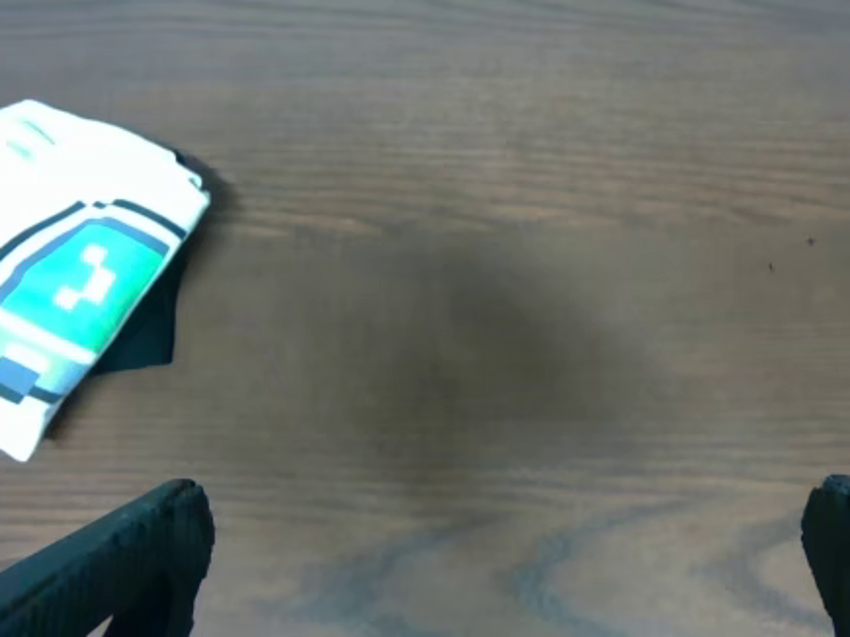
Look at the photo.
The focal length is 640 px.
side-to-side offset of the cloth at (43, 210) from fingertips
Use cm.

left 24.6cm

Please estimate how far the cloth at (43, 210) lies ahead of the gripper tips along its pointing axis. Use cm.

around 24.3cm

